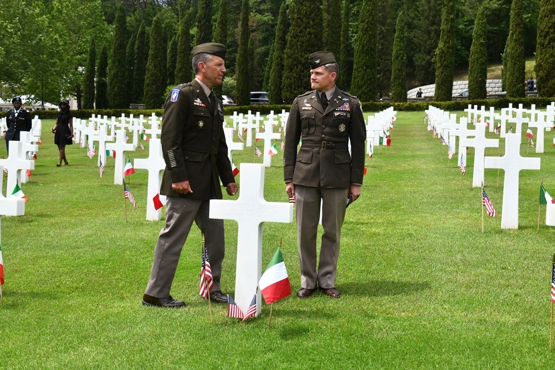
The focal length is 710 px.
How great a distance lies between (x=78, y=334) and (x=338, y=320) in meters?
1.79

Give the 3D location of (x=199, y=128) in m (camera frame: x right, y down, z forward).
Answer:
(-0.59, -0.43, 5.39)

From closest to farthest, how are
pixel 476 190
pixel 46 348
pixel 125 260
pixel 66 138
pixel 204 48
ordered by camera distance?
pixel 46 348, pixel 204 48, pixel 125 260, pixel 476 190, pixel 66 138

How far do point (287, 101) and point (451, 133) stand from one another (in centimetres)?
2937

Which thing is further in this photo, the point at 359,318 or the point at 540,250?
the point at 540,250

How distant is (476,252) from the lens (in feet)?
23.9

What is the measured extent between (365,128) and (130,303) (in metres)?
2.30

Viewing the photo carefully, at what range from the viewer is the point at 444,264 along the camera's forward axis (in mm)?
6774

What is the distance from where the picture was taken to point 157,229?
8.93m

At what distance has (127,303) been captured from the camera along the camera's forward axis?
5601 mm

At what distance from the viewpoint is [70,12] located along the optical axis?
199 feet

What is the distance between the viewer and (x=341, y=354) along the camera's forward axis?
4437 millimetres

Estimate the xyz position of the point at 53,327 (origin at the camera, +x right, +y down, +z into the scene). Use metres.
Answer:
(-1.56, 0.99, 4.98)

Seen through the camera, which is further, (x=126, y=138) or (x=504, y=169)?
(x=126, y=138)

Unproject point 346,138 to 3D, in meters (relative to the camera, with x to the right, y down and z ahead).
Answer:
(0.55, -0.37, 5.74)

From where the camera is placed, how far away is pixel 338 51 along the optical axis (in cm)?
4988

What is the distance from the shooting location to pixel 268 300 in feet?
15.4

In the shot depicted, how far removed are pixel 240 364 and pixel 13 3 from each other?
158ft

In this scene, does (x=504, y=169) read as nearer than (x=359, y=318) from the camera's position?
No

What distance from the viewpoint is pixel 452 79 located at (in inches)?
1678

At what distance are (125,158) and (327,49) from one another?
34.0 m

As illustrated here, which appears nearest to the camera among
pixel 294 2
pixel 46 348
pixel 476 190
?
pixel 46 348

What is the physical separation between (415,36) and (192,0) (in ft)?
77.8
